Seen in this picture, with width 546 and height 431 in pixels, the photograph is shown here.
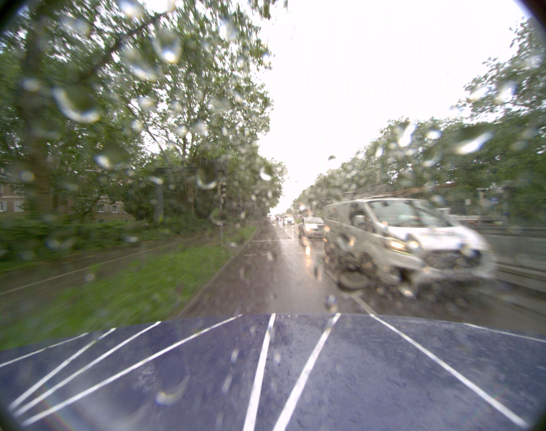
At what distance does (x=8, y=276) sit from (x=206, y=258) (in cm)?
472

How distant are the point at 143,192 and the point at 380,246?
33531 mm

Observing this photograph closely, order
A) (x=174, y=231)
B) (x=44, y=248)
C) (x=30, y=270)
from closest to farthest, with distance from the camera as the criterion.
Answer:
(x=30, y=270) → (x=44, y=248) → (x=174, y=231)

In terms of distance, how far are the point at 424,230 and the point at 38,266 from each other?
10153 millimetres

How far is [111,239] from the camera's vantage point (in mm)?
8658

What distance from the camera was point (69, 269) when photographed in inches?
224

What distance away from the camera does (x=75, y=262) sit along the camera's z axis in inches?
249

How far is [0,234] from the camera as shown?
190 inches

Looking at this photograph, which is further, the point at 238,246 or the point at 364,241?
the point at 238,246

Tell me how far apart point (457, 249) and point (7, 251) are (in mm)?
10310

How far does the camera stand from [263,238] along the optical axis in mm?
14229

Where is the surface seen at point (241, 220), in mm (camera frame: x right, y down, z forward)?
(-7162, 555, 42436)

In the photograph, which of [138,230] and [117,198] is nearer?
[138,230]

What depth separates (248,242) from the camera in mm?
12043

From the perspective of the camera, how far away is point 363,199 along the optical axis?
4937 millimetres

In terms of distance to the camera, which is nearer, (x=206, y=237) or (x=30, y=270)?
(x=30, y=270)

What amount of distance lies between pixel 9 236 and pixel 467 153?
57.5 meters

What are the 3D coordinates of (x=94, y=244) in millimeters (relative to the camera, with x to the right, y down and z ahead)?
(-6865, 1041, 7336)

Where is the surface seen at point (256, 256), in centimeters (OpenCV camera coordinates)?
(-74, 162, 804)

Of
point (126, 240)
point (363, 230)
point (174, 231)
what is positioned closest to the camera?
point (363, 230)

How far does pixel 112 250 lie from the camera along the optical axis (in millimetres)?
8200

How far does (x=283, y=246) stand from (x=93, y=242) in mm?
8077

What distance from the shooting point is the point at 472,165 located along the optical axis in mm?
36800
